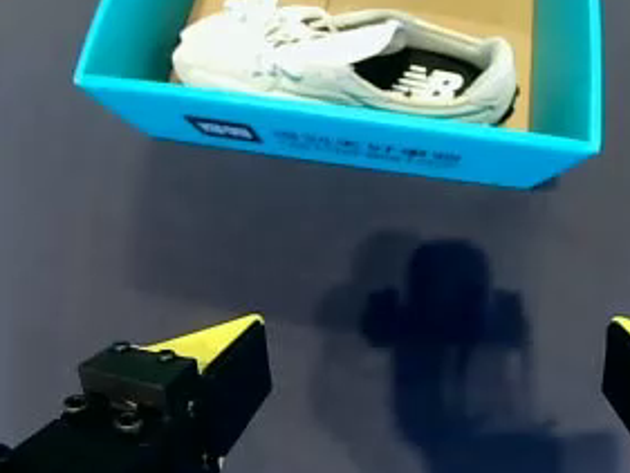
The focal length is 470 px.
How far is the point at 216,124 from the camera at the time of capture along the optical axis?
347mm

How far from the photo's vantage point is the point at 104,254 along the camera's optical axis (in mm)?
441

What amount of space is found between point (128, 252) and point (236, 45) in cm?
22.0

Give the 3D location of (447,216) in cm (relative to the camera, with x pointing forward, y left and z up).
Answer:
(40.4, -11.6, 1.7)

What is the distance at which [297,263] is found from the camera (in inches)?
16.44

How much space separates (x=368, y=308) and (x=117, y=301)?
0.799ft

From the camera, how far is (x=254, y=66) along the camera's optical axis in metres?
0.340

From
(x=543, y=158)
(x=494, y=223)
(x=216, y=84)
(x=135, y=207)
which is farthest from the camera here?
(x=135, y=207)

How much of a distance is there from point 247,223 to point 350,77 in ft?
0.580

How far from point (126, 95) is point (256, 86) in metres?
0.100

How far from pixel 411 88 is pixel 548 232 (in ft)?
0.595

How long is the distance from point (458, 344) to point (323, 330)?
4.63 inches

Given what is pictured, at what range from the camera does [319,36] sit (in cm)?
32.7

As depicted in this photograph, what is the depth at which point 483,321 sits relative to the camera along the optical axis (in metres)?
0.394

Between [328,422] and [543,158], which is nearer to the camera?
[543,158]

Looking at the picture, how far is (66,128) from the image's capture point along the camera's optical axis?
0.457 metres

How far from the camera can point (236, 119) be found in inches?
12.83

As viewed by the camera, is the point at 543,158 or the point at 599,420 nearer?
the point at 543,158

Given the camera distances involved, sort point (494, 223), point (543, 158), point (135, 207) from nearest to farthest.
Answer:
point (543, 158), point (494, 223), point (135, 207)

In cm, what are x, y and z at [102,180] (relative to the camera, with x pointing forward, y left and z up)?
(44.6, 22.0, 4.7)

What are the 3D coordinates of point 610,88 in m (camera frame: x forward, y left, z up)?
(0.390, -0.295, 0.145)

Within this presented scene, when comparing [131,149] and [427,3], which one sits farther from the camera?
[131,149]

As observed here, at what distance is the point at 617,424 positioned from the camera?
1.215ft
